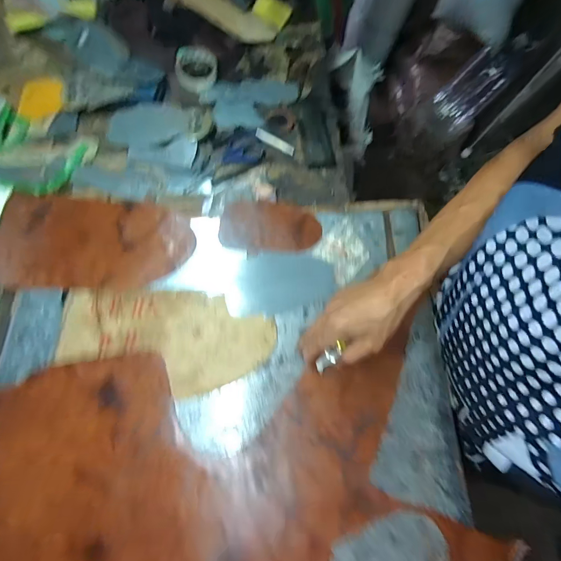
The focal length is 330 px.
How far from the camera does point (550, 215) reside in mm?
241

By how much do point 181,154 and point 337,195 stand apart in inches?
11.80

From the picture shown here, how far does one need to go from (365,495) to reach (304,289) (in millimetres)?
277

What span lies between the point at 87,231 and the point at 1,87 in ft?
1.72

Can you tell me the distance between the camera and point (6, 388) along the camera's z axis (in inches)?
17.39

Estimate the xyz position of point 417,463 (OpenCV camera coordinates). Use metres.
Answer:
(0.170, 0.229, 0.409)

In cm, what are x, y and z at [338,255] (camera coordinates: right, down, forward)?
(9.1, -3.9, 51.3)

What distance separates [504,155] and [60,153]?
2.353 feet

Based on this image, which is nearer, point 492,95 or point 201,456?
point 201,456

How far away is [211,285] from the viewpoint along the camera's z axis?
0.51 m

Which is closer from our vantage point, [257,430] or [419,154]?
[257,430]

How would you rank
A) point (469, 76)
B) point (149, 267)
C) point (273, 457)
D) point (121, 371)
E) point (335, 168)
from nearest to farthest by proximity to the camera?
point (273, 457) → point (121, 371) → point (149, 267) → point (335, 168) → point (469, 76)

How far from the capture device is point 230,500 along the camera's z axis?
399 mm

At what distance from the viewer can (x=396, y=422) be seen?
0.43m

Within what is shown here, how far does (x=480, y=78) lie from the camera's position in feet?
4.61

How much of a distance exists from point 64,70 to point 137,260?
0.53m

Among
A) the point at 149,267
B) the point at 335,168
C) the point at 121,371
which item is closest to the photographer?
the point at 121,371

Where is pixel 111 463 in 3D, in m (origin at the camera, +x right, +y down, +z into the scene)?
(-0.215, 0.233, 0.413)

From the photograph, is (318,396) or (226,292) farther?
(226,292)

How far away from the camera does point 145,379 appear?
45.6 cm

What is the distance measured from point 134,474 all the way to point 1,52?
932 millimetres

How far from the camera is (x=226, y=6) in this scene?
2.510ft

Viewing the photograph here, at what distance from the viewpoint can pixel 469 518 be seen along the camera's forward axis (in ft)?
1.27
